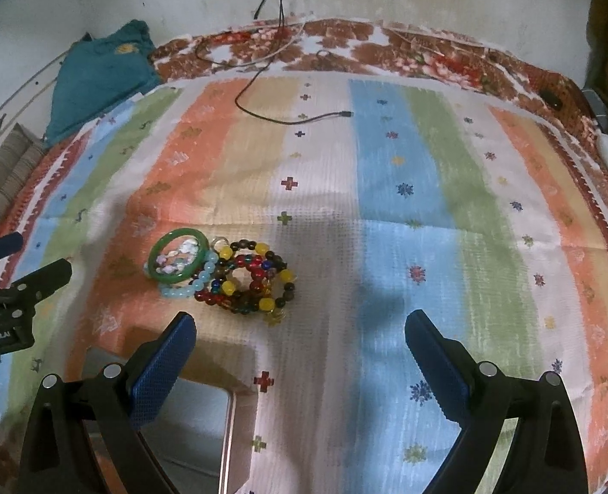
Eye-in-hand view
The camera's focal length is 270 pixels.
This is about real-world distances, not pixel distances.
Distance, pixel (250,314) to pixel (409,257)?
Roughly 6.6 inches in a straight line.
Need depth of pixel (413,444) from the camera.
Close to 6.4 inches.
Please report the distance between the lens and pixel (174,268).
Somewhere near 10.3 inches.
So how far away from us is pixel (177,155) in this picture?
Approximately 14.4 inches.
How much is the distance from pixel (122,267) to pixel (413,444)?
I get 14.1 inches.
